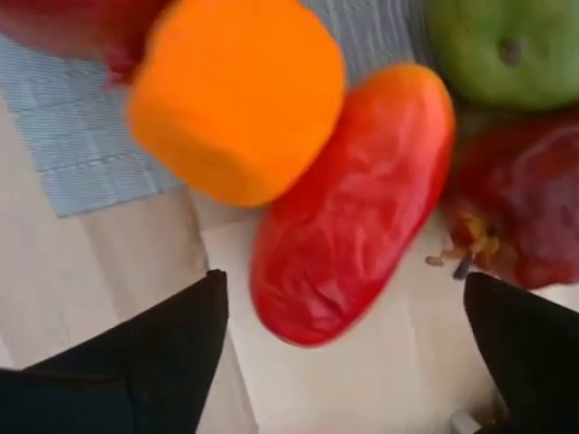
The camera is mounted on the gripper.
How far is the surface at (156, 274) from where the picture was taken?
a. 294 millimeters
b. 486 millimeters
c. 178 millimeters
c
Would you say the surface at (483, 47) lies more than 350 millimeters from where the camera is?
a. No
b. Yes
a
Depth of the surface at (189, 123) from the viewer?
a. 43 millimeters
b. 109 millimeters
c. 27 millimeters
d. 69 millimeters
b
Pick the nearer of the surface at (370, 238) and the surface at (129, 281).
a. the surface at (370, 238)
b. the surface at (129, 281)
a
